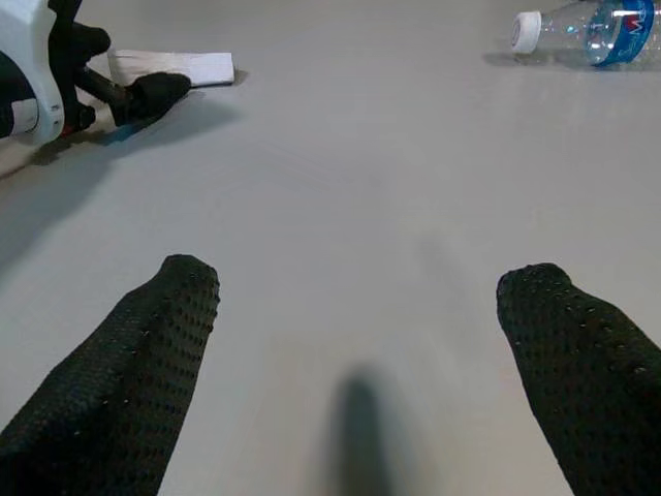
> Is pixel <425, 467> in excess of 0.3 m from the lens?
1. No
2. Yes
1
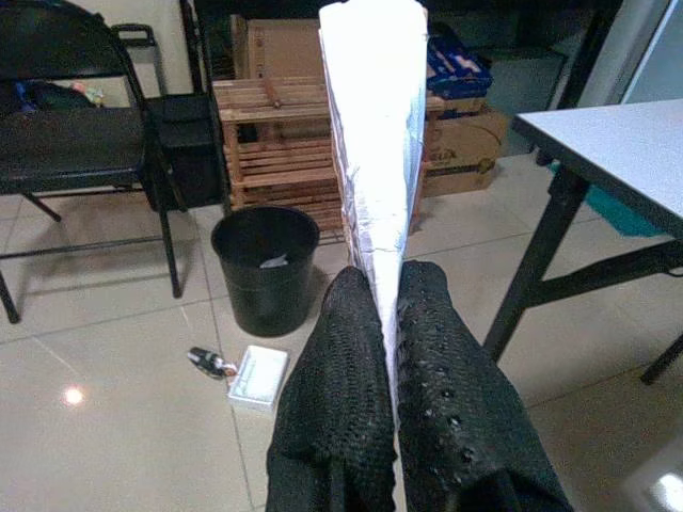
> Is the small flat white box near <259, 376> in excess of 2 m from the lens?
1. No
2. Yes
1
